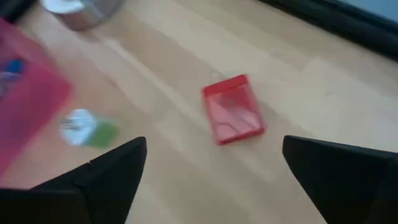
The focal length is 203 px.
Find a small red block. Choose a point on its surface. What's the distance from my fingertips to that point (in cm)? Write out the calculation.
Where the fingertips would meet: at (217, 145), depth ≈ 10.9 cm
Small red block: at (233, 109), depth ≈ 18.2 cm
Forward = object depth - fingertip depth = 18.2 - 10.9 = 7.3 cm
Right of the fingertips ≈ 2.2 cm
Down from the fingertips ≈ -2.0 cm
Distance = √(forward² + right² + down²) = √(7.3² + 2.2² + (-2.0)²) = 7.9 cm
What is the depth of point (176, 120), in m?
0.224
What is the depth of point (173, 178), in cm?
20.7
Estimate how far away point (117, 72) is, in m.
0.268
